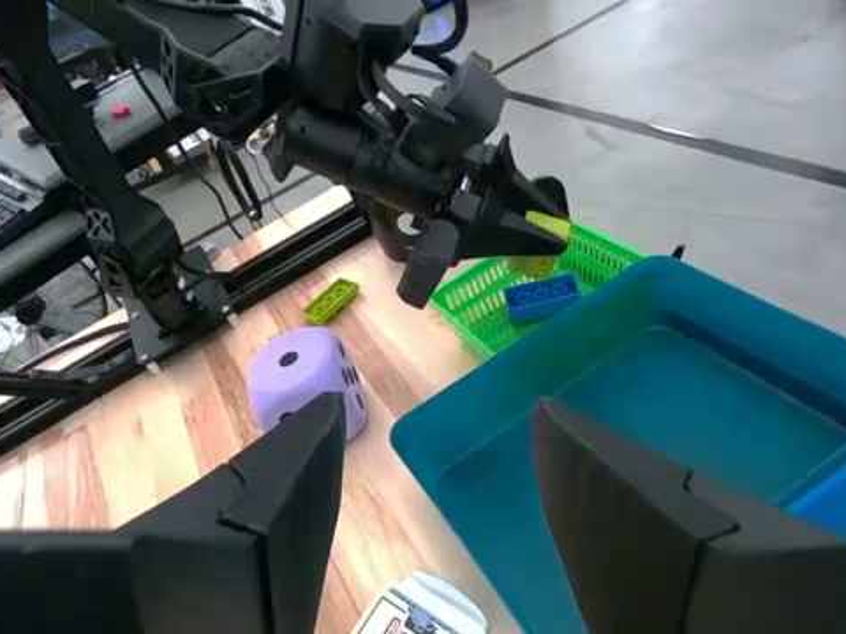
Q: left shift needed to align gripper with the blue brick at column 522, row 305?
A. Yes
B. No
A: B
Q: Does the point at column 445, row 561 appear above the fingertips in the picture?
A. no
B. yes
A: A
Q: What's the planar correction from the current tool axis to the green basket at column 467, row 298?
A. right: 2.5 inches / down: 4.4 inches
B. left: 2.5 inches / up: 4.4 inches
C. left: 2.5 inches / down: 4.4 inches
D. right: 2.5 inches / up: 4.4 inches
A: A
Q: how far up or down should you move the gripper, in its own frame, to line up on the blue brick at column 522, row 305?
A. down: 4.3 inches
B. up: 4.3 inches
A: A
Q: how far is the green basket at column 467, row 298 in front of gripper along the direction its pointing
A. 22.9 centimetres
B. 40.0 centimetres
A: B
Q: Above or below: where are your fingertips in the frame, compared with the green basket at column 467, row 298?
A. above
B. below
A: B
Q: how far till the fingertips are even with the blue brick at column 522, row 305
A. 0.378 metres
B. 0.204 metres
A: A
